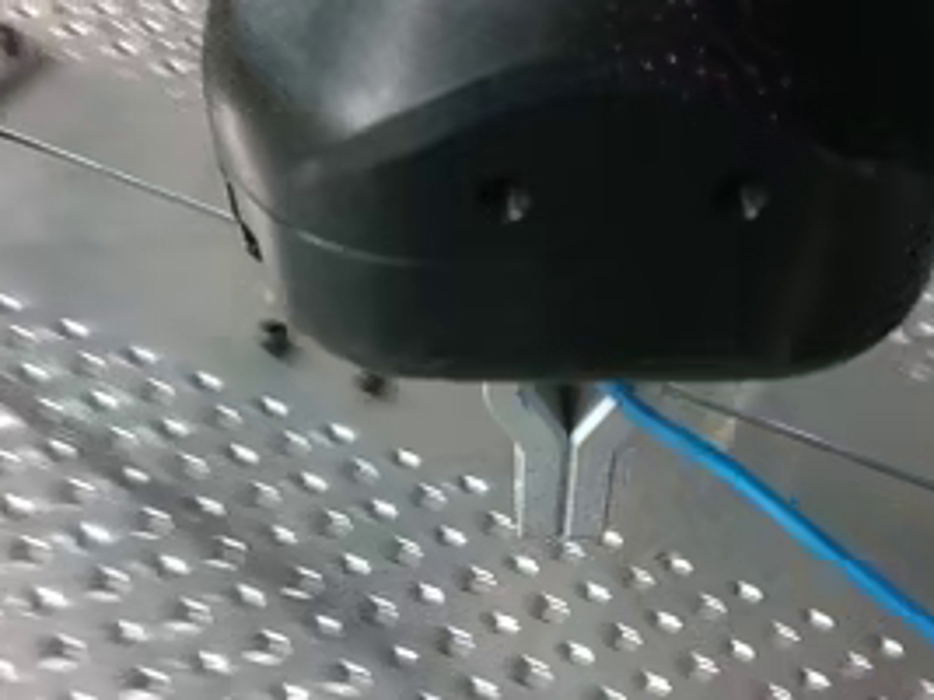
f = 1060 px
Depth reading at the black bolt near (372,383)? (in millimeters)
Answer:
312
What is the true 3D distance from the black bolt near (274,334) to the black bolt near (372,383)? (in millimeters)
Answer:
32
